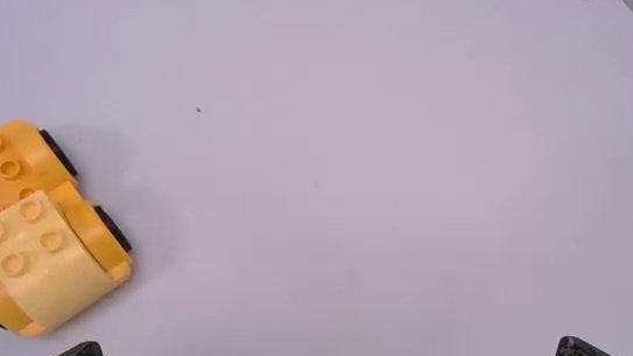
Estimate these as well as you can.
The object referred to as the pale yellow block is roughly 5.3cm long.
